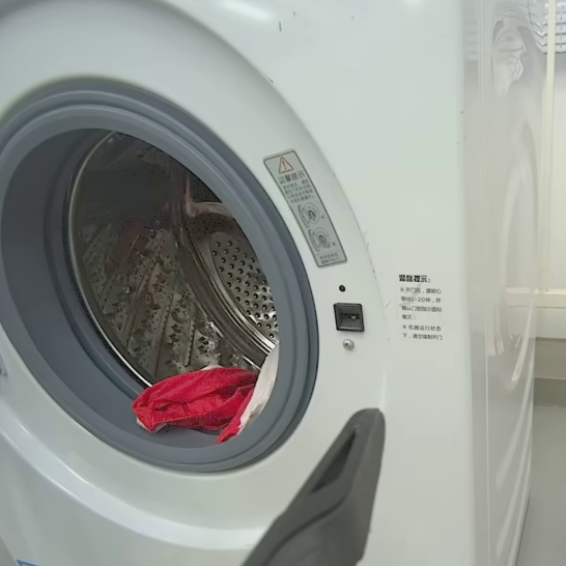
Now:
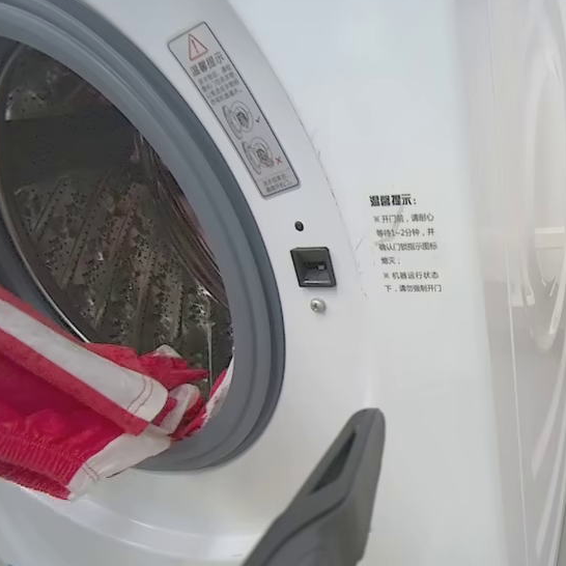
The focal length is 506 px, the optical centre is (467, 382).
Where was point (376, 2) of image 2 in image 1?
[416, 161]
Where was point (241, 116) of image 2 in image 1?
[310, 213]
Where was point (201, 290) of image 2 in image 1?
[209, 325]
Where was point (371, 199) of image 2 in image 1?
[400, 277]
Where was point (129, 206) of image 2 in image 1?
[155, 248]
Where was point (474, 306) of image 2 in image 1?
[463, 351]
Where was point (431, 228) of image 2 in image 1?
[439, 298]
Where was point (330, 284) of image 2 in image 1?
[359, 330]
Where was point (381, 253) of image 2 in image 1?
[403, 312]
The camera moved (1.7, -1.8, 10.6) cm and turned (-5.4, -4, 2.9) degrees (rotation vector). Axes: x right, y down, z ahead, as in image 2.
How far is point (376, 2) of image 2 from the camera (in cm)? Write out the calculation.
In image 1: (416, 161)
Lens distortion: too large to triangulate
Depth by eye ≈ 18.5 cm
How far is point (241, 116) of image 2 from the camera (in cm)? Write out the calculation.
In image 1: (310, 213)
Lens distortion: small
Without the rotation = (310, 213) rotated by (5.4, 4, -2.9) degrees = (333, 170)
Disparity in x = 333 - 241 = 92 px
Pixels from centre = 333 - 467 = -134 px
Depth = (focal length · move right - pixels from centre · move ahead) / disparity = (506 · 1.7 - (-134) · 10.6) / 92 = (860.2 - (-1420.4)) / 92 = 2280.6 / 92 = 24.8 cm
